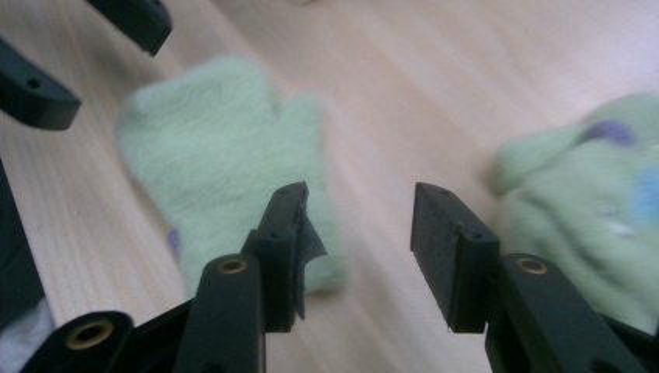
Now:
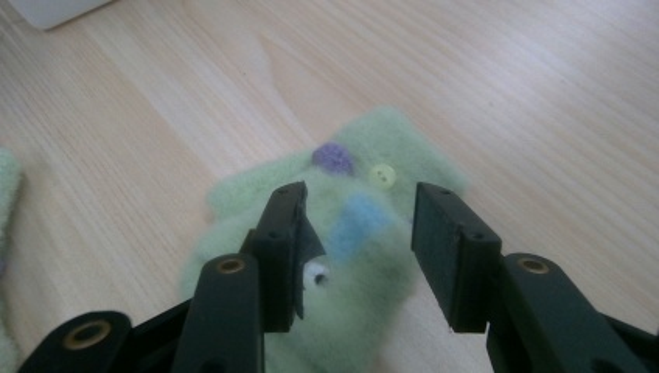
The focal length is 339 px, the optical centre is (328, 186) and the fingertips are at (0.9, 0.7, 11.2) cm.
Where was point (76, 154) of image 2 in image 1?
[350, 109]
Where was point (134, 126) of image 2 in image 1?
[395, 90]
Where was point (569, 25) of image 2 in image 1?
out of view
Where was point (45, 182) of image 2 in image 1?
[330, 130]
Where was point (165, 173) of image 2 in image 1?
[431, 133]
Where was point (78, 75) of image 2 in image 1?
[337, 42]
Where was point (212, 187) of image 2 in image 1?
[475, 150]
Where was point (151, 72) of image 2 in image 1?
[400, 45]
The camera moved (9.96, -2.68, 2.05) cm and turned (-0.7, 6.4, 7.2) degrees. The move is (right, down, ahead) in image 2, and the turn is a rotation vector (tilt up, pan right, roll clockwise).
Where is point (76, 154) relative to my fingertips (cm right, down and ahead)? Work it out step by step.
In image 1: (350, 109)
Lens distortion: small
Corrected for the turn = (350, 109) rotated by (0.7, -6.4, -7.2) degrees = (302, 105)
Parallax in x = 302 - 76 = 226 px
Pixels from centre = 302 - 328 = -26 px
Depth = (focal length * move right - pixels from centre * move ahead) / parallax = (339 * 9.96 - (-26) * 2.05) / 226 = (3376.44 - (-53.3)) / 226 = 3429.74 / 226 = 15.2 cm
Right of the camera = (x - centre x) * depth / focal length = (76 - 328) * 15.2 / 339 = -11.3 cm
Down from the camera = (y - centre y) * depth / focal length = (154 - 186) * 15.2 / 339 = -1.4 cm
Offset = (right, down, depth) - fingertips = (-11.3, -1.4, 15.2) - (0.9, 0.7, 11.2) = (-12.2, -2.1, 4.0) cm
Between the fingers? no
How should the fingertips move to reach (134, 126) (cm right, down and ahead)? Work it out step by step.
In image 1: (395, 90)
Lens distortion: small
Corrected for the turn = (395, 90) rotated by (0.7, -6.4, -7.2) degrees = (344, 82)
Parallax in x = 344 - 134 = 210 px
Pixels from centre = 344 - 328 = 16 px
Depth = (focal length * move right - pixels from centre * move ahead) / parallax = (339 * 9.96 - 16 * 2.05) / 210 = (3376.44 - 32.8) / 210 = 3343.64 / 210 = 15.9 cm
Right of the camera = (x - centre x) * depth / focal length = (134 - 328) * 15.9 / 339 = -9.1 cm
Down from the camera = (y - centre y) * depth / focal length = (126 - 186) * 15.9 / 339 = -2.8 cm
Offset = (right, down, depth) - fingertips = (-9.1, -2.8, 15.9) - (0.9, 0.7, 11.2) = (-10.0, -3.5, 4.7) cm
Between the fingers? no
